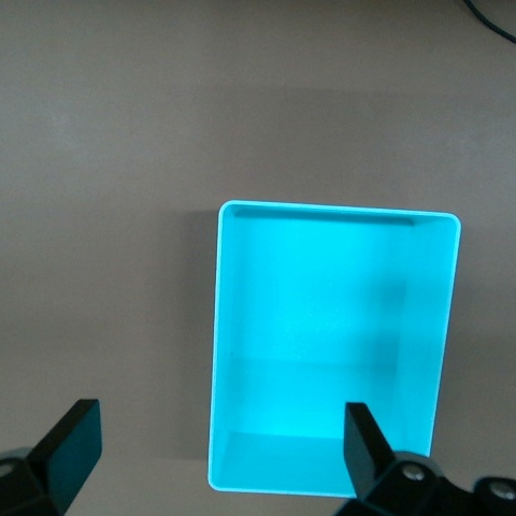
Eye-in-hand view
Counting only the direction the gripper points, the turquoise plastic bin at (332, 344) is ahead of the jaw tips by 14.1 inches.
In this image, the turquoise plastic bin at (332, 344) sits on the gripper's right.
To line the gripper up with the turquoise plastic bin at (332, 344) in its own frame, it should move 4.5 inches right and 3.6 inches down.
